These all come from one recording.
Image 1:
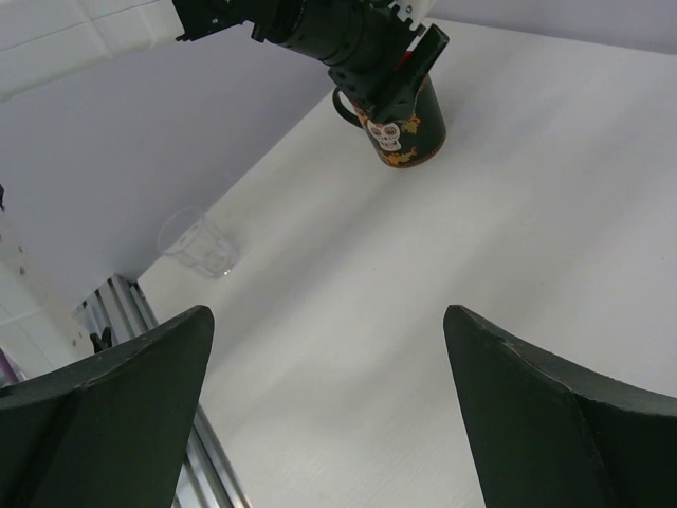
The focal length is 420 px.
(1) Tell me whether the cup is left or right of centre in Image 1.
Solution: left
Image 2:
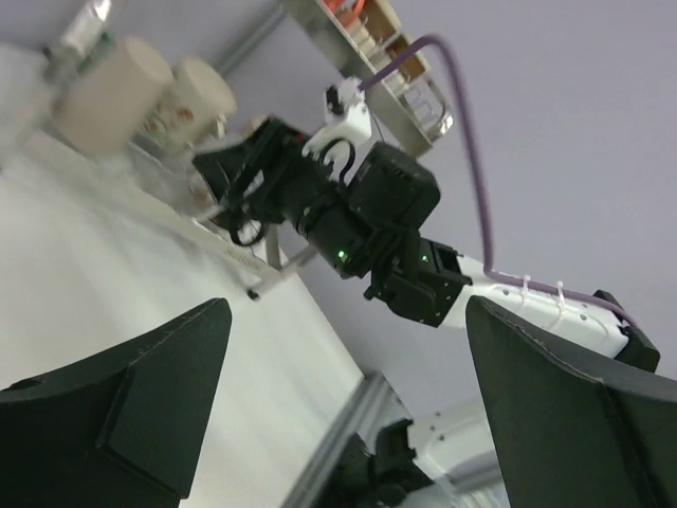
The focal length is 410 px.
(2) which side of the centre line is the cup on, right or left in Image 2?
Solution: left
